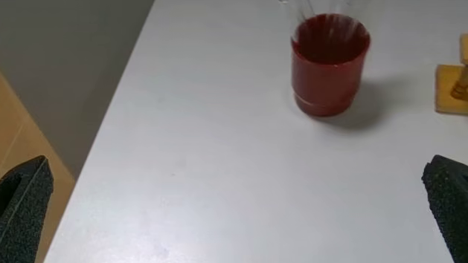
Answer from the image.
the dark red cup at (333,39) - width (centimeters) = 7.4
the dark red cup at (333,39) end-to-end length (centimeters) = 11.3
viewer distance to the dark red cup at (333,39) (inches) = 21.1
